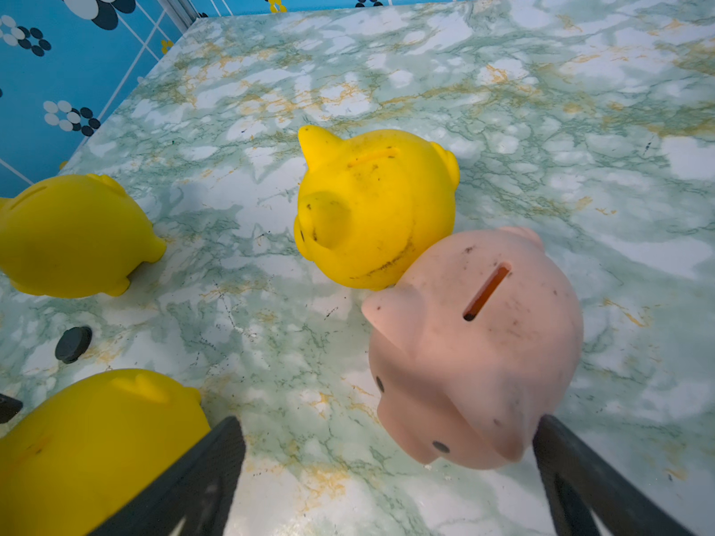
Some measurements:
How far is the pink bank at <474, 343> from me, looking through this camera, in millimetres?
118 millimetres
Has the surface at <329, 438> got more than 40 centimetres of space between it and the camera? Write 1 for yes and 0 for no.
0
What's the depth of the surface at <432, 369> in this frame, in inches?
4.8 inches
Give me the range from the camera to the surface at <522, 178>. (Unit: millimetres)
253 millimetres
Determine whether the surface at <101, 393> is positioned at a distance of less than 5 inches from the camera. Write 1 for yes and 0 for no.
0
